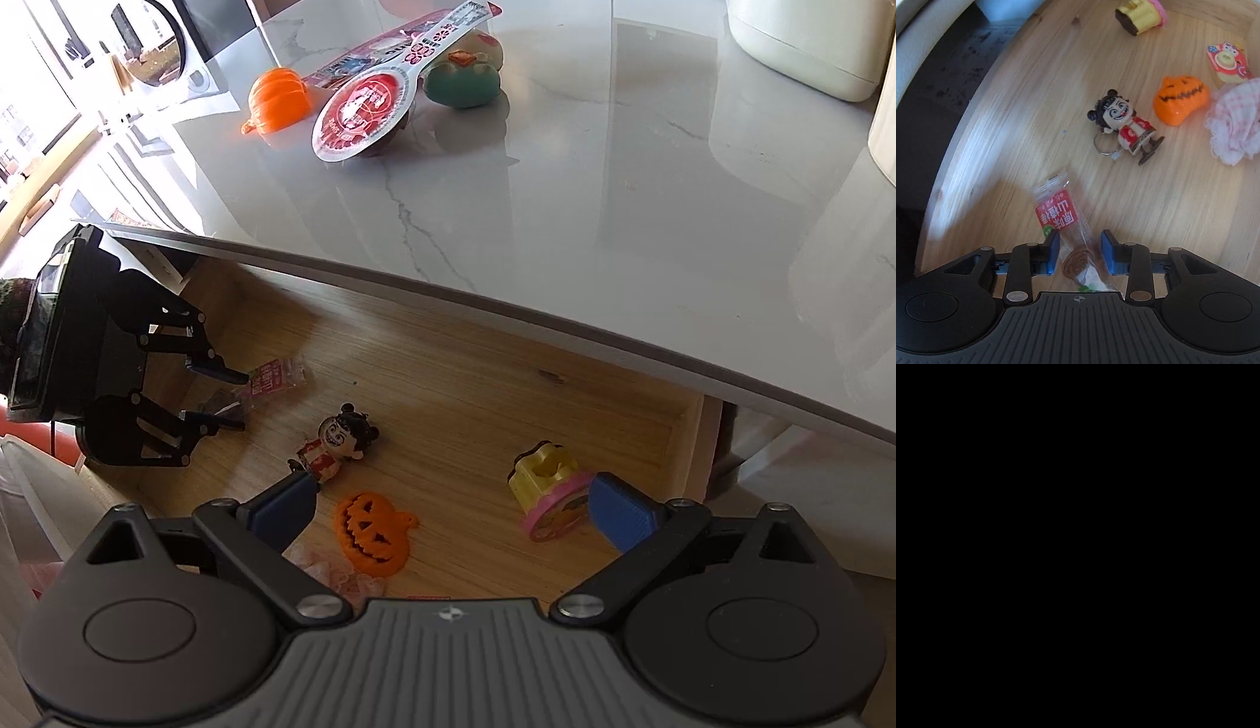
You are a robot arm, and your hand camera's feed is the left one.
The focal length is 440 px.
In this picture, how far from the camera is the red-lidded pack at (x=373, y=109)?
6.5 inches

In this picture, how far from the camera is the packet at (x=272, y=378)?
13.2 inches

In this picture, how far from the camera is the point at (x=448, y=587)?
9.4 inches

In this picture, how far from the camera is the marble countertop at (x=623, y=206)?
5.6 inches

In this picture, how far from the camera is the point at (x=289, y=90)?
8.2 inches

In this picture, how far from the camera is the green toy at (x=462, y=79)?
6.8 inches

